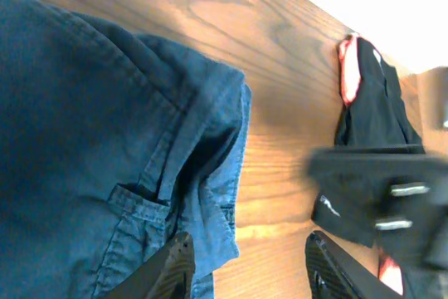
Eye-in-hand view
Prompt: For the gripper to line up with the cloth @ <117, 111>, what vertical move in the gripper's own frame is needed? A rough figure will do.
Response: Moving 3 centimeters up aligns it.

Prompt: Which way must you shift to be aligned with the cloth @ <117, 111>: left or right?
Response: My answer: left.

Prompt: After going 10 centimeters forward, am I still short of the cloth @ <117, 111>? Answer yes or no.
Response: no

